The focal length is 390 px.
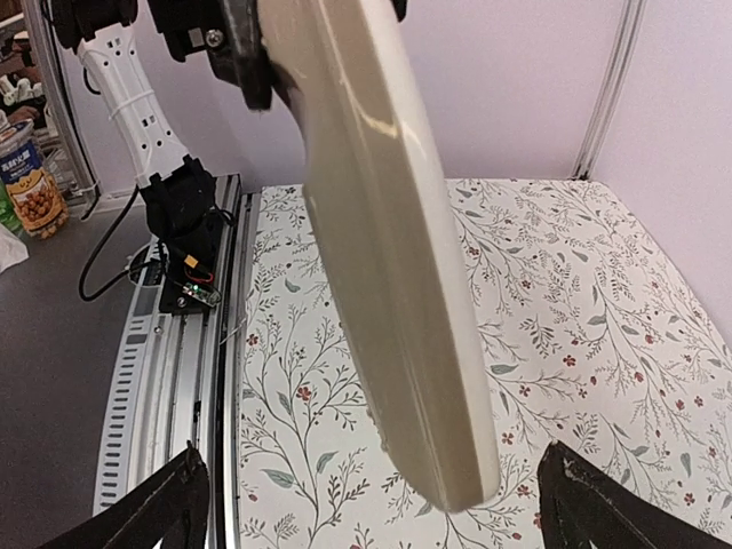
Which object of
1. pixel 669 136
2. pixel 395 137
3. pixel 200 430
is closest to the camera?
pixel 395 137

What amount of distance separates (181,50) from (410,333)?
14.1 cm

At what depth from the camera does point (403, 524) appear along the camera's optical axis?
0.296m

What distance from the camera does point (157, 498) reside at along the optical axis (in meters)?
0.066

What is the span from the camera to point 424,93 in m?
0.623

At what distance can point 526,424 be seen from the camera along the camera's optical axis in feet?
1.199

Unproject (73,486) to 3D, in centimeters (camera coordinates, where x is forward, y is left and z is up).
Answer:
(28.0, 30.4, -22.2)

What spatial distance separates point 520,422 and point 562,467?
0.330 meters

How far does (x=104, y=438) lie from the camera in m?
0.324

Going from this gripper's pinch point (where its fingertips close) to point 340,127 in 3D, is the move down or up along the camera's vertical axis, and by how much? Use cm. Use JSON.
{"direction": "up", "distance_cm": 7.5}

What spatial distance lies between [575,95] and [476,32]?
26.1cm

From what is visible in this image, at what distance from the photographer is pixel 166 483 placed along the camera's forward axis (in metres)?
0.072

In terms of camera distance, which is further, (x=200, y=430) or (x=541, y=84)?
(x=541, y=84)

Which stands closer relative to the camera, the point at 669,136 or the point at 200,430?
the point at 200,430

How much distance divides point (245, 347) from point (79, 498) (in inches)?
10.19

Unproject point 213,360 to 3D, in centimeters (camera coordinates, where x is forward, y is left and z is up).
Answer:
(40.9, 17.4, -10.0)

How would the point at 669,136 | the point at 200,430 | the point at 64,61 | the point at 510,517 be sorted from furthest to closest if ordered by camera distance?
1. the point at 669,136
2. the point at 64,61
3. the point at 200,430
4. the point at 510,517

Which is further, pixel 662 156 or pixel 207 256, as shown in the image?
pixel 662 156

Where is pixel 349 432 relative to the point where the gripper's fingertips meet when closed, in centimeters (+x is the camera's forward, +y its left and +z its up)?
(26.6, 1.9, -10.5)

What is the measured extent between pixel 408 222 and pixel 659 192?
2.473 ft

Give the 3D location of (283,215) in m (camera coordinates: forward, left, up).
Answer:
(0.593, 0.132, 0.087)

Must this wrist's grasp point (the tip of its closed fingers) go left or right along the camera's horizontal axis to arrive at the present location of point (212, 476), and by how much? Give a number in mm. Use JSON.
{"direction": "left", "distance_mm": 151}

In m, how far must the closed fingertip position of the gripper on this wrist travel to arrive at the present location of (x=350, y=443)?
0.283

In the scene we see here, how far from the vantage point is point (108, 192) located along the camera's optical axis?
623mm

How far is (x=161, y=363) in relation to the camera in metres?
0.397

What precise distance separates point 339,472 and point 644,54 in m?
0.834

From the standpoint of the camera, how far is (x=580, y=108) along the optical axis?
672 mm
